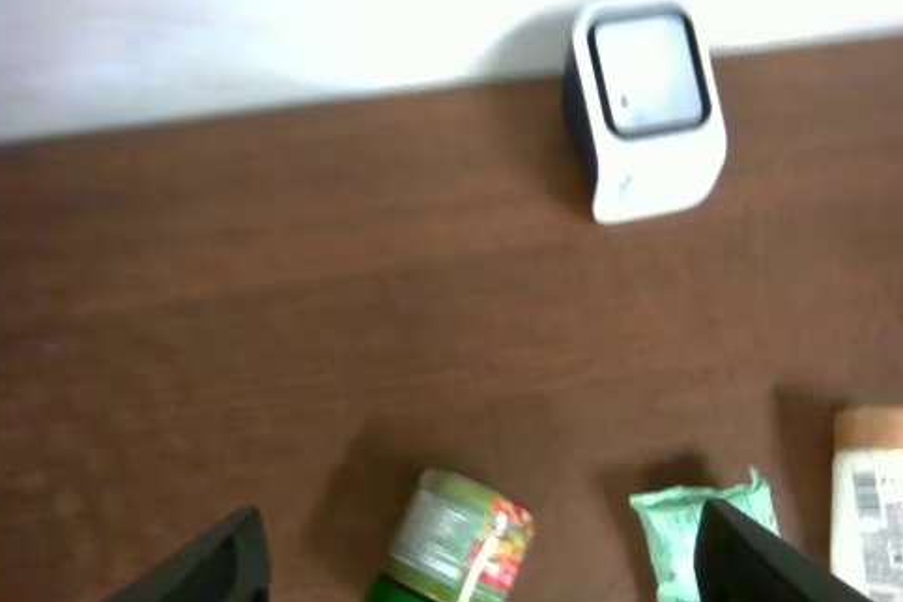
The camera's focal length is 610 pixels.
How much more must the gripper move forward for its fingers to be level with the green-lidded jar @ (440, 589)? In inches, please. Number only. 5.2
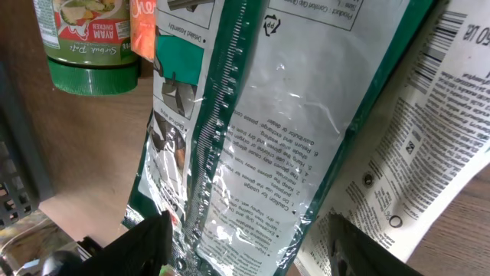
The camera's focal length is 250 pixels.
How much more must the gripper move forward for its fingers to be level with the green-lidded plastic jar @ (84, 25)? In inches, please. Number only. 4.5
